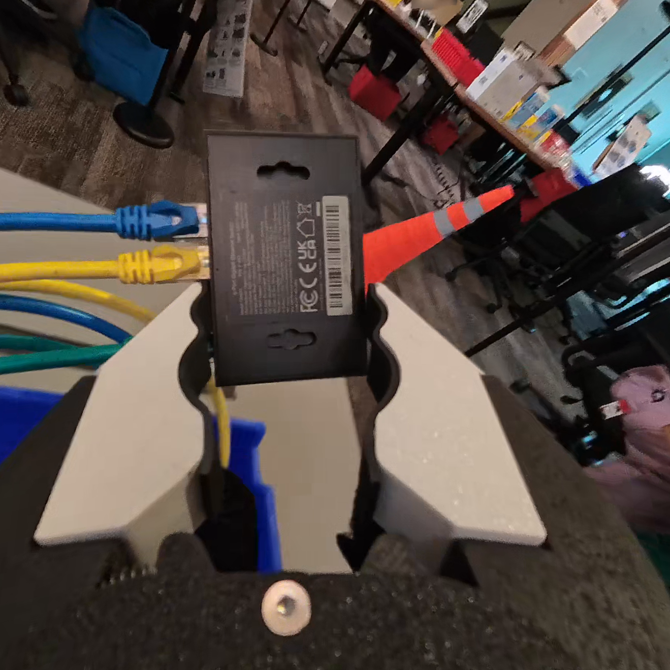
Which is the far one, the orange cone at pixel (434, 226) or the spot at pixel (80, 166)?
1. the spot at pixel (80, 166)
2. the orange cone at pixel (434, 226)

2

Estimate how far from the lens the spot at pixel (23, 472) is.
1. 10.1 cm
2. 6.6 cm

2

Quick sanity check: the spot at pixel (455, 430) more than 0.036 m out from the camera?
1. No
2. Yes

2

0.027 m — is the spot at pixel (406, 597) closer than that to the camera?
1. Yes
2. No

2

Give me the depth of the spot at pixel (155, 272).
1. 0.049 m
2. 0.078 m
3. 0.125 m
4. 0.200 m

3

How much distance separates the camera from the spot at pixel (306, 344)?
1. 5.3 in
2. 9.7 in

1

